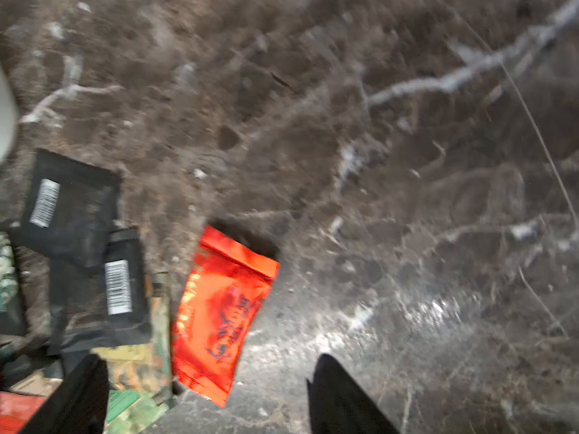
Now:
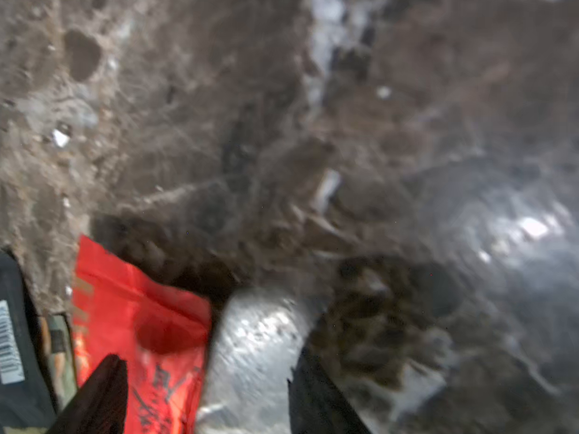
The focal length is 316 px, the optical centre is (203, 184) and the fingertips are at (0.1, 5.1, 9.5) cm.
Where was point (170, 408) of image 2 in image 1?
[243, 321]
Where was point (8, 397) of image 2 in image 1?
[112, 324]
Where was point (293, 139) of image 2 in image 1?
[325, 200]
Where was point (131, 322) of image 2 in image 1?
[231, 274]
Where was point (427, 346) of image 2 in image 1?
[367, 296]
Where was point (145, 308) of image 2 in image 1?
[239, 266]
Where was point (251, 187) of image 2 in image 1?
[302, 217]
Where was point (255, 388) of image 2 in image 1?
[285, 317]
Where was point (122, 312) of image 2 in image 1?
[226, 269]
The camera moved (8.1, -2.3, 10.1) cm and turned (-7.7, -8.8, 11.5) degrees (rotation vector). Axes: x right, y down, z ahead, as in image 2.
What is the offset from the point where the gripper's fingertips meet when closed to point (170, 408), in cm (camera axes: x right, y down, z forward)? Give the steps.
In image 1: (243, 321)
Lens distortion: small
Corrected for the turn = (243, 321) rotated by (7.7, 8.8, -11.5) degrees = (313, 262)
Disparity in y = 262 - 408 = -146 px
Pixels from centre = 262 - 184 = 78 px
Depth = (focal length * move down - pixels from centre * move ahead) / disparity = (316 * (-2.3) - 78 * 10.1) / (-146) = (-726.8 - 787.8) / (-146) = -1514.6 / (-146) = 10.4 cm
Right of the camera ≈ -1.1 cm
Down from the camera ≈ 6.9 cm
Offset = (right, down, depth) - fingertips = (-1.1, 6.9, 10.4) - (0.1, 5.1, 9.5) = (-1.2, 1.8, 0.9) cm
Is that point where the fingertips would close? no
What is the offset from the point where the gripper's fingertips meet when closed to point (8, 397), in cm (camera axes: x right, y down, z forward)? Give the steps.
In image 1: (112, 324)
Lens distortion: small
Corrected for the turn = (112, 324) rotated by (7.7, 8.8, -11.5) degrees = (189, 283)
Disparity in x = 189 - 8 = 181 px
Pixels from centre = 189 - 203 = -14 px
Depth = (focal length * move right - pixels from centre * move ahead) / disparity = (316 * 8.1 - (-14) * 10.1) / 181 = (2559.6 - (-141.4)) / 181 = 2701 / 181 = 14.9 cm
Right of the camera ≈ -9.3 cm
Down from the camera ≈ 9.4 cm
Offset = (right, down, depth) - fingertips = (-9.3, 9.4, 14.9) - (0.1, 5.1, 9.5) = (-9.4, 4.3, 5.4) cm
Is that point where the fingertips would close? no
